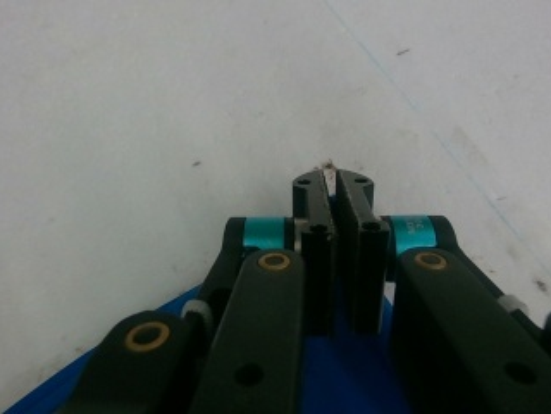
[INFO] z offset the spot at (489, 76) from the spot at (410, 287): 6.9 centimeters
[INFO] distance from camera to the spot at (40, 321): 11.2 centimeters
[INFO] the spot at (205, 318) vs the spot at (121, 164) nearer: The spot at (205, 318)
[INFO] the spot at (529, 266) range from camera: 11.2 centimeters
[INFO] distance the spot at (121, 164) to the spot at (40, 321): 5.3 centimeters
